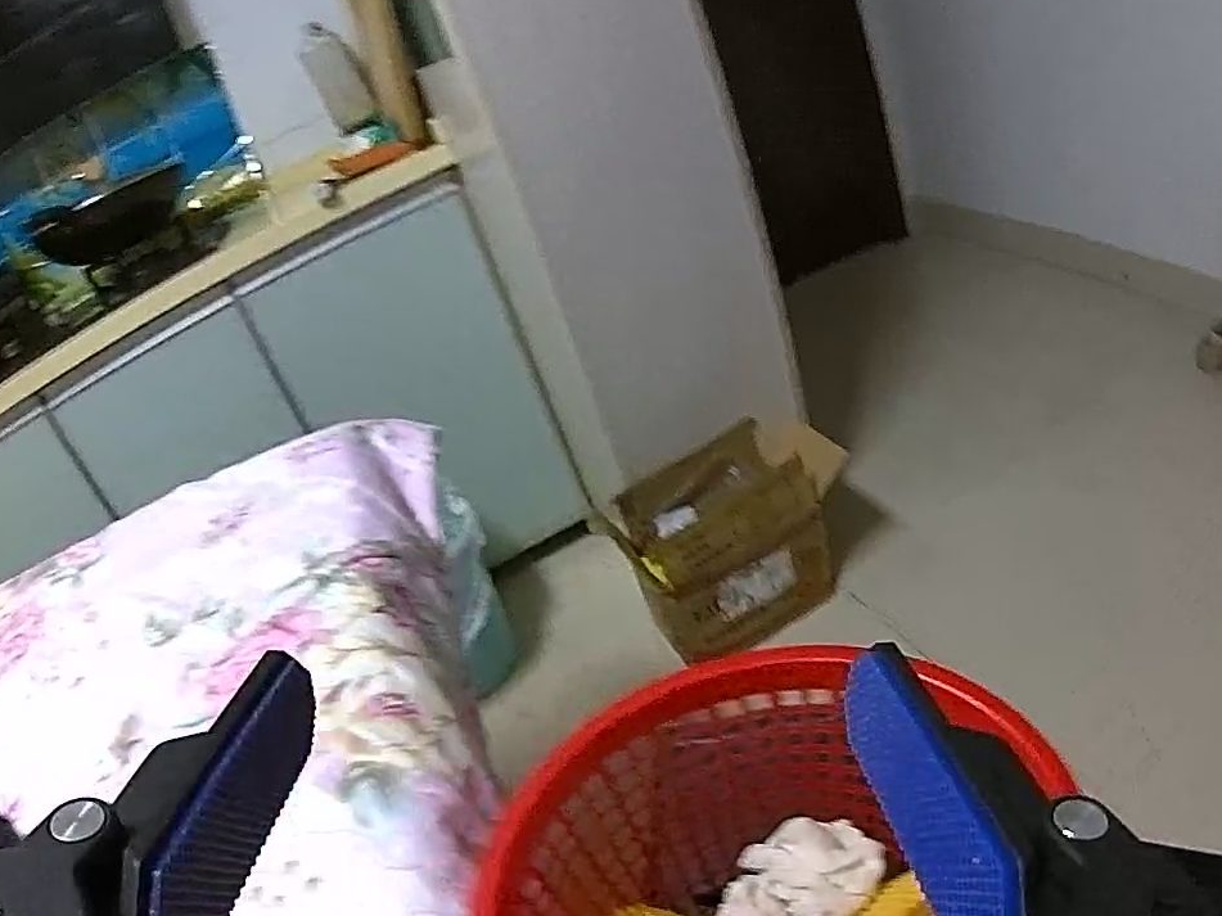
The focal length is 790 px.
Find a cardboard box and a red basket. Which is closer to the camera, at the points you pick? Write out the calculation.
Cardboard box: pixel (726, 542), depth: about 106.0 cm
Red basket: pixel (648, 810), depth: about 30.3 cm
Compare the depths: 30.3 < 106.0
Closer to the camera: red basket
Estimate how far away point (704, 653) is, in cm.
112.9
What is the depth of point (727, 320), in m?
1.107
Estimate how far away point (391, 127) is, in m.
1.188
